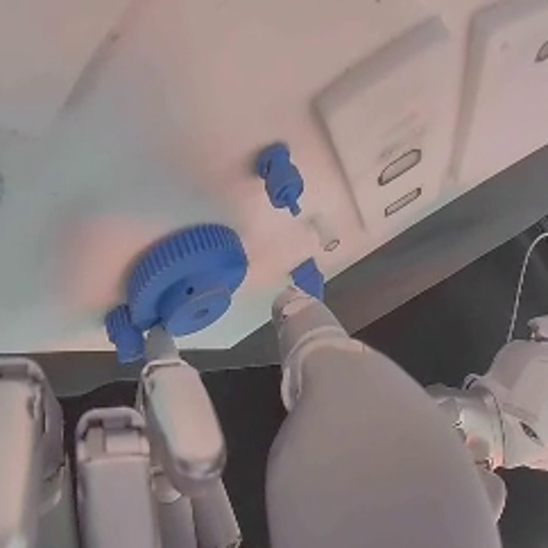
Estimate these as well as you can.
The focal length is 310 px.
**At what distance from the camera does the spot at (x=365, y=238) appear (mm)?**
230

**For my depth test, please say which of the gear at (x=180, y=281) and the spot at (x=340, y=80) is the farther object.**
gear at (x=180, y=281)

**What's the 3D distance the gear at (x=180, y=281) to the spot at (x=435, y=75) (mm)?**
123

